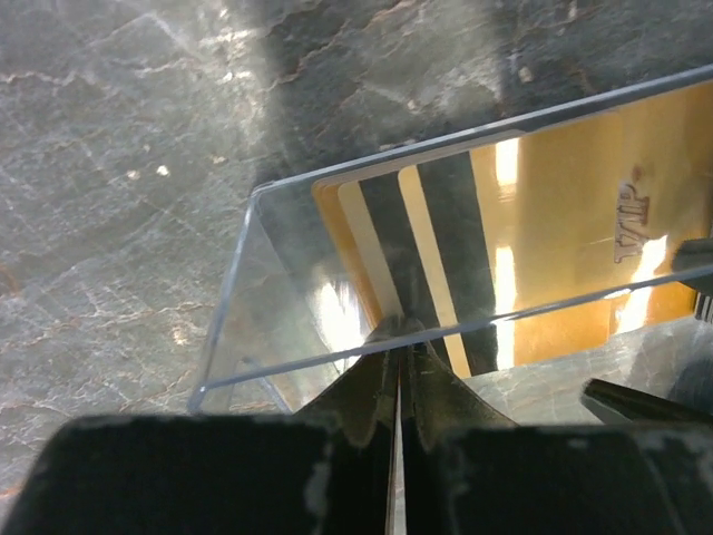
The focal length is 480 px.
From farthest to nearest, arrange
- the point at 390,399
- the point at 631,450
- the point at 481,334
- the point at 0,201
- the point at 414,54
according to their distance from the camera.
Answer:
the point at 481,334 > the point at 0,201 > the point at 414,54 > the point at 390,399 > the point at 631,450

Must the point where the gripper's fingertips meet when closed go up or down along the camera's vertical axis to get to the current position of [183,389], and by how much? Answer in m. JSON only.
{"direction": "down", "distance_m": 0.024}

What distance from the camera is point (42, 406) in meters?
0.180

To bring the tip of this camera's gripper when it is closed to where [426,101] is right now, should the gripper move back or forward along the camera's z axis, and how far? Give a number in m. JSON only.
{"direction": "back", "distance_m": 0.035}

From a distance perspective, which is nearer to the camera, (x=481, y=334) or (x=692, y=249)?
(x=692, y=249)

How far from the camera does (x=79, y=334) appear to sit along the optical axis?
0.519 feet

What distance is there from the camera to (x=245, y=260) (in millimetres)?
141

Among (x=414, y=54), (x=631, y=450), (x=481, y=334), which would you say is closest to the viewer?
(x=631, y=450)

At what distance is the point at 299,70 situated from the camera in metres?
0.108

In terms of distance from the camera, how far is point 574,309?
0.153m

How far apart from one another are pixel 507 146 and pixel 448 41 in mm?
30

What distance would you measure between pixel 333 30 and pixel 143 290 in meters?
0.092

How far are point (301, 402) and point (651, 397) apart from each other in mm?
126

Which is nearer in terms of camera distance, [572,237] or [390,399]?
[390,399]

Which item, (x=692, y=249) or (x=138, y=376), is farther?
(x=138, y=376)

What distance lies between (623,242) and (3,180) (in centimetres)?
16.4

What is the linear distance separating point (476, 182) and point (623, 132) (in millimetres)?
39

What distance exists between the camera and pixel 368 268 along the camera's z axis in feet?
0.459

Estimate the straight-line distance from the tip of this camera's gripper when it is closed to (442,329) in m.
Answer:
0.014

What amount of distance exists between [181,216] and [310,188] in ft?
0.115

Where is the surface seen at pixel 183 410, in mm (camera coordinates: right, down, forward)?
(-64, 53, 186)

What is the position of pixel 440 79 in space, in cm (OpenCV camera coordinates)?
(2.0, -4.3, 11.0)

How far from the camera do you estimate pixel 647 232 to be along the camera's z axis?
0.439 feet

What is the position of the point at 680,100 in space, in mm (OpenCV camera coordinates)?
(81, -42, 113)

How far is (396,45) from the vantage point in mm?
105

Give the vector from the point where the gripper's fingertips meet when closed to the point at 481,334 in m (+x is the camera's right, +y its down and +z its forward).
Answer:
(0.028, 0.003, 0.007)

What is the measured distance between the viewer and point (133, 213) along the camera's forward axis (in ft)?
0.429
